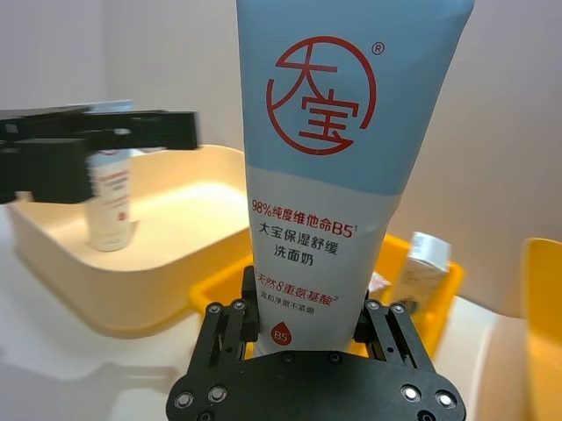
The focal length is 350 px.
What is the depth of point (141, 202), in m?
0.54
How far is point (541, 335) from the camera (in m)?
0.39
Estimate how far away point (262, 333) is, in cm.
15.3
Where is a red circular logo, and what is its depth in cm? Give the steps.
Location: (330, 110)
Edge pixels: (321, 36), (321, 154)
Size in pixels = 154 - 36 = 118 px
Actual size ≈ 3.6 cm
Depth = focal length × actual size / size in pixels = 350 × 3.6 / 118 = 10.7 cm
